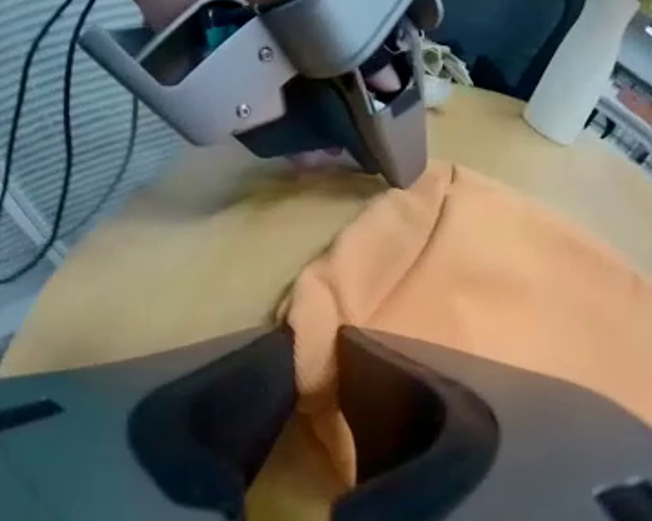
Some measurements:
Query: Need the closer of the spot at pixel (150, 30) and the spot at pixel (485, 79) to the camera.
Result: Looks like the spot at pixel (150, 30).
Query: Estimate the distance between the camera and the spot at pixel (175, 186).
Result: About 17.0 cm from the camera.
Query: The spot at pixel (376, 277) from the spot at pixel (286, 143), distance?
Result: Close to 8.9 cm.
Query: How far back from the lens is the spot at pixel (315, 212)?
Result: I'd estimate 17.3 cm.
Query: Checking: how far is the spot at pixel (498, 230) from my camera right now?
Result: It's roughly 16.0 cm from the lens.
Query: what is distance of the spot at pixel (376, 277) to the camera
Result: Approximately 14.4 cm.
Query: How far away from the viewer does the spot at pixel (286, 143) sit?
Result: I'd say 14.2 cm.
